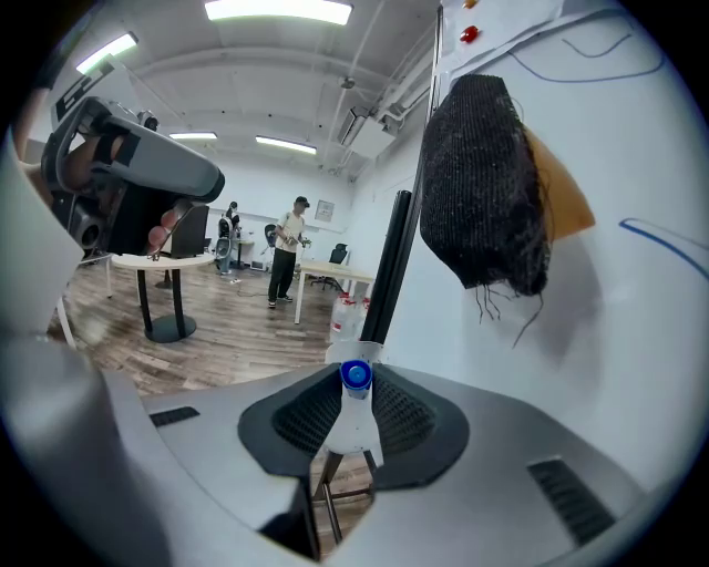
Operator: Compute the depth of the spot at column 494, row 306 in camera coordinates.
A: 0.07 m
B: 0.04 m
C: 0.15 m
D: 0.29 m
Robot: A: 0.07 m
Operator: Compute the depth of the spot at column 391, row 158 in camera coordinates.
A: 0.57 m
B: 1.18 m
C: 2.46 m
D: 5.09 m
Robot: C: 2.46 m
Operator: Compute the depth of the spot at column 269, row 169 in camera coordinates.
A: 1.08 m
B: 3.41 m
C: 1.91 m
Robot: B: 3.41 m
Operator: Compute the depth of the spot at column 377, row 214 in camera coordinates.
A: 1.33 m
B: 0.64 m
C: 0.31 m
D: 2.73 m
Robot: D: 2.73 m
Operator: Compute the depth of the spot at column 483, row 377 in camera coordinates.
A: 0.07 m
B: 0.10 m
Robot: A: 0.07 m
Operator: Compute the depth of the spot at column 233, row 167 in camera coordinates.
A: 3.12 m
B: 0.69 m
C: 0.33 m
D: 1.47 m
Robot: A: 3.12 m
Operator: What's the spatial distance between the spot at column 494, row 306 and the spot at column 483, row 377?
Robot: 0.04 m
